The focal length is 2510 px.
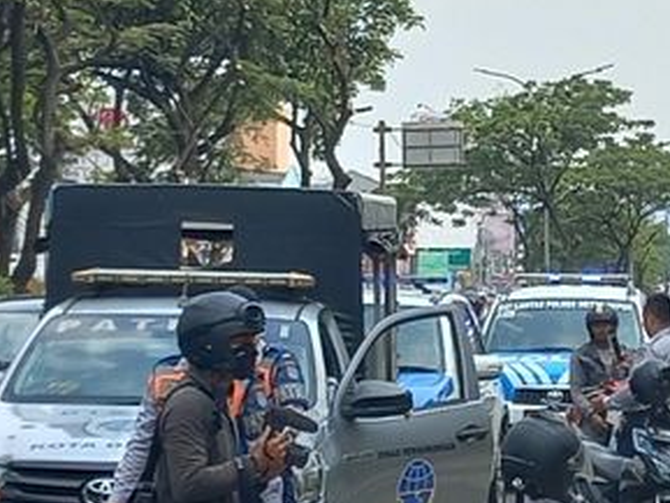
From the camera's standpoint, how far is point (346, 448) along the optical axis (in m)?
12.1

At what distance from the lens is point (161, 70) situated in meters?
47.6

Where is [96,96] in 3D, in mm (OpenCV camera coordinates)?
(-5031, -3277, 53812)

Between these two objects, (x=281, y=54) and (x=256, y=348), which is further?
(x=281, y=54)

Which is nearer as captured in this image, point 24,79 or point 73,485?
point 73,485

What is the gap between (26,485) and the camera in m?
11.3

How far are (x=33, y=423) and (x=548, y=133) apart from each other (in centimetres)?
6658

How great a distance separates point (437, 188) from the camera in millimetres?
79081

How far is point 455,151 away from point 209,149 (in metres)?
26.5

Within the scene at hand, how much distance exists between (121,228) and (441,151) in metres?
62.5

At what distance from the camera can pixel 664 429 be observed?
1501cm

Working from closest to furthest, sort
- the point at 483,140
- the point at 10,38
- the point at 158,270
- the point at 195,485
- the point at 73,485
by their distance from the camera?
the point at 195,485 < the point at 73,485 < the point at 158,270 < the point at 10,38 < the point at 483,140

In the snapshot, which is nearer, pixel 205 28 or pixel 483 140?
pixel 205 28

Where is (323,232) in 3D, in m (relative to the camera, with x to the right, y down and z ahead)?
(-0.06, -0.10, 14.09)

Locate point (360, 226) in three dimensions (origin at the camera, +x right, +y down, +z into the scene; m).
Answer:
(0.14, -0.14, 14.09)

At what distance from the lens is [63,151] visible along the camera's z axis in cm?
4652

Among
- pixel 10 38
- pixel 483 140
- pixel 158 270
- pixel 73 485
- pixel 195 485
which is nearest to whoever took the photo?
pixel 195 485

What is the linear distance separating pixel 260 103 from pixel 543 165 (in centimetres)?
3131

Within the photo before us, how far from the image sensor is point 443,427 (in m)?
13.8

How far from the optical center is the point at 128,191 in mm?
14387

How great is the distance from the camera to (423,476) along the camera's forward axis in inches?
525

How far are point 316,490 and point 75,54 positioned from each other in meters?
33.9

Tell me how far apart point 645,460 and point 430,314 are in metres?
1.55
